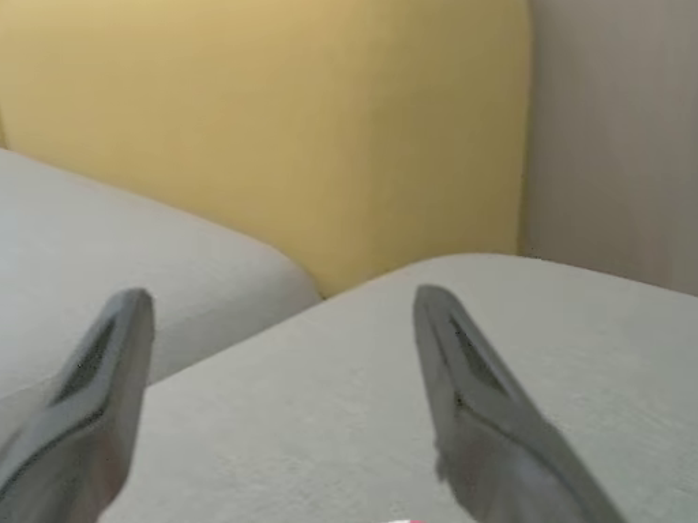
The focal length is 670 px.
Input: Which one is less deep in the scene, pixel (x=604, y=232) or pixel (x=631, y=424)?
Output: pixel (x=631, y=424)
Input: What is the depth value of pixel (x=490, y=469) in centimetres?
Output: 7.8cm
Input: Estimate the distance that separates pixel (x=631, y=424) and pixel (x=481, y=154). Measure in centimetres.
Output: 47.1cm
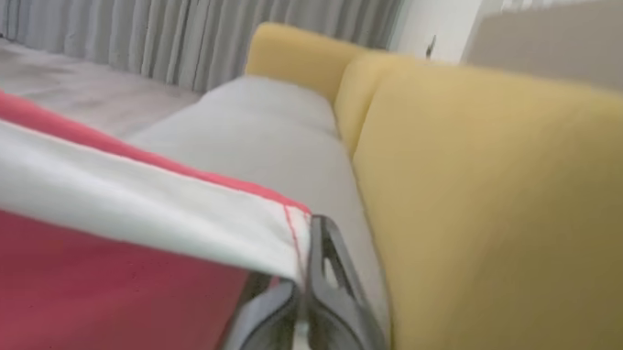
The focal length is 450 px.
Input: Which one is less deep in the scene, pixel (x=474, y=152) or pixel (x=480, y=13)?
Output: pixel (x=474, y=152)
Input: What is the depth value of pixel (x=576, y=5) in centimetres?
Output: 106.7cm
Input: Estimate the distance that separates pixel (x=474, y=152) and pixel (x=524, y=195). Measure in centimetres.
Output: 11.3cm
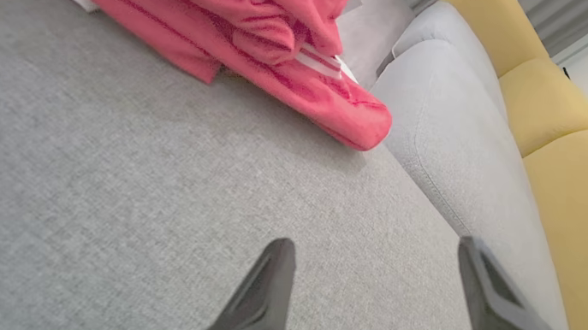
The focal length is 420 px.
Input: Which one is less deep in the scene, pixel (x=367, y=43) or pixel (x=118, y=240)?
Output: pixel (x=118, y=240)
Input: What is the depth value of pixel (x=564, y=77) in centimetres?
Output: 200.0cm
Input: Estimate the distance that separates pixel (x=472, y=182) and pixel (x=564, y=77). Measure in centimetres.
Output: 179.0cm
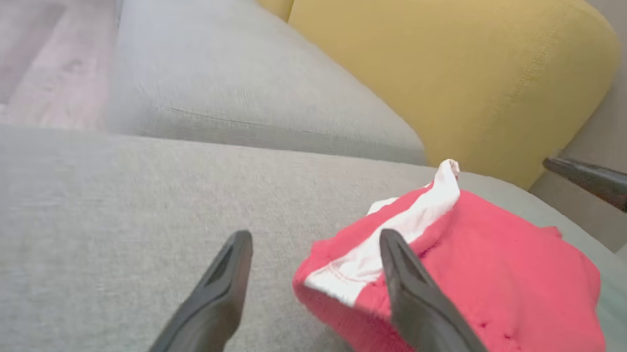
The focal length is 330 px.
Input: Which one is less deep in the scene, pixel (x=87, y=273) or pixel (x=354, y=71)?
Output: pixel (x=87, y=273)
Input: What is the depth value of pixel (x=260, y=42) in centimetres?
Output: 74.0cm
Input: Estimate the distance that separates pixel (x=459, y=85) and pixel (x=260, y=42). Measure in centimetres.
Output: 42.6cm
